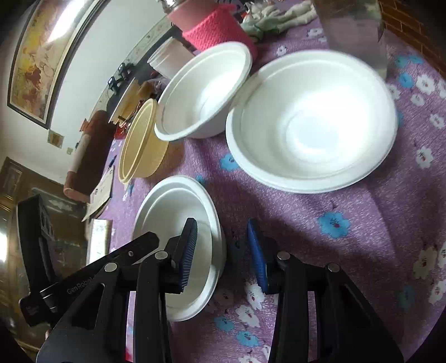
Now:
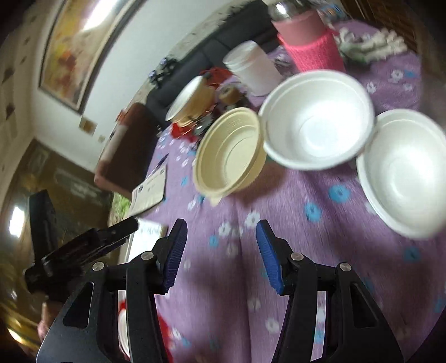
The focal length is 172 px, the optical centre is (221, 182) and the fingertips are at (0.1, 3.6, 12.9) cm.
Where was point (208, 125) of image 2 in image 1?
[132, 122]
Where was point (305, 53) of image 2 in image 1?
[195, 34]
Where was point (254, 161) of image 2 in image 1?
[146, 144]
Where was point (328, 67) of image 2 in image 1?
[223, 41]
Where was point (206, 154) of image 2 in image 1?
[129, 148]
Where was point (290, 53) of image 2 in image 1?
[187, 39]
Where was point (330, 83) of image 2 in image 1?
[223, 56]
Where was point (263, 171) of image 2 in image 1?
[168, 154]
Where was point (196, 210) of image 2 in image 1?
[127, 200]
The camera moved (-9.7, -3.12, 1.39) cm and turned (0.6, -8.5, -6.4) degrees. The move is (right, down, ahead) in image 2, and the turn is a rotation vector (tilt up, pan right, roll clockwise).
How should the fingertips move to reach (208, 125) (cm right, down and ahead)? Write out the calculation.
Same point in image 1: (132, 122)
Lens distortion: too large to triangulate
Depth ≈ 33.4 cm
Right of the camera ≈ -2.6 cm
Down from the camera ≈ -11.5 cm
Offset = (right, down, depth) - fingertips = (-2.6, -11.5, 33.4) - (0.1, 3.6, 12.9) = (-2.7, -15.1, 20.5) cm
Would the fingertips close on that exact spot? no
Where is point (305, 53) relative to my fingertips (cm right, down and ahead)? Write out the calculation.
Same point in image 1: (195, 34)
Lens distortion: too large to triangulate
Depth ≈ 15.5 cm
Right of the camera ≈ 11.0 cm
Down from the camera ≈ -16.7 cm
Offset = (right, down, depth) - fingertips = (11.0, -16.7, 15.5) - (0.1, 3.6, 12.9) = (10.9, -20.3, 2.6) cm
Would the fingertips close on that exact spot? no
